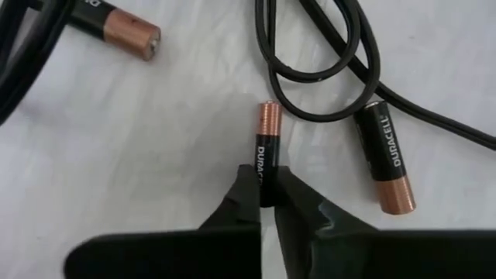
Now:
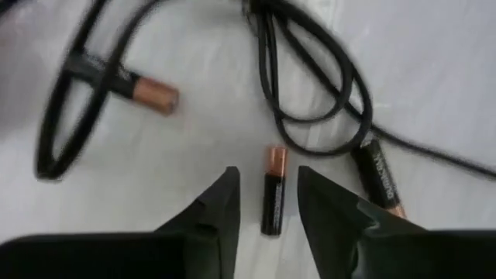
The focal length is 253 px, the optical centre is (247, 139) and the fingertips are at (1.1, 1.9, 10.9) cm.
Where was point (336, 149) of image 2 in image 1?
[336, 113]
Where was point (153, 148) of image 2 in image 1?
[127, 103]
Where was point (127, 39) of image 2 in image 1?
out of view
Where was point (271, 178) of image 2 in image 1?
[263, 139]
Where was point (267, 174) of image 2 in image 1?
[259, 135]
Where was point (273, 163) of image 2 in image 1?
[266, 123]
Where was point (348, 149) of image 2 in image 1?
[350, 113]
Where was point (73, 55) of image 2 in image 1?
out of view
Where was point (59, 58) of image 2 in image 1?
out of view
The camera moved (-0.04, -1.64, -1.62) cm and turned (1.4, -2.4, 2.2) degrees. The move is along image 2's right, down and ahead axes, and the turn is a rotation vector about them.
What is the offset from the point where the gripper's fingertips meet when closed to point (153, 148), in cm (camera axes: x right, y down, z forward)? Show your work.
Match in image 1: (127, 103)
Lens distortion: small
Corrected for the turn = (127, 103) rotated by (-1.4, 2.4, -2.2) degrees = (139, 114)
Parallax in y = 114 - 148 = -34 px
Pixels from centre = 114 - 139 = -25 px
Depth = (focal length × move down - pixels from centre × move ahead) / parallax = (253 × (-1.64) - (-25) × (-1.62)) / (-34) = (-414.92 - 40.5) / (-34) = -455.42 / (-34) = 13.4 cm
Right of the camera = (x - centre x) × depth / focal length = (153 - 247) × 13.4 / 253 = -5.0 cm
Down from the camera = (y - centre y) × depth / focal length = (148 - 139) × 13.4 / 253 = 0.5 cm
From the fingertips = (right, down, depth) - fingertips = (-5.0, 0.5, 13.4) - (1.1, 1.9, 10.9) = (-6.1, -1.4, 2.5) cm
Between the fingers? no
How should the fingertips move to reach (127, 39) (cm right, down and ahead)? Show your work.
Match in image 1: out of view, so can't triangulate
Estimated depth ≈ 10.4 cm
Right of the camera = (x - centre x) × depth / focal length = (127 - 247) × 10.4 / 253 = -4.9 cm
Down from the camera = (y - centre y) × depth / focal length = (39 - 139) × 10.4 / 253 = -4.1 cm
From the fingertips = (right, down, depth) - fingertips = (-4.9, -4.1, 10.4) - (1.1, 1.9, 10.9) = (-6.0, -6.0, -0.5) cm
Between the fingers? no
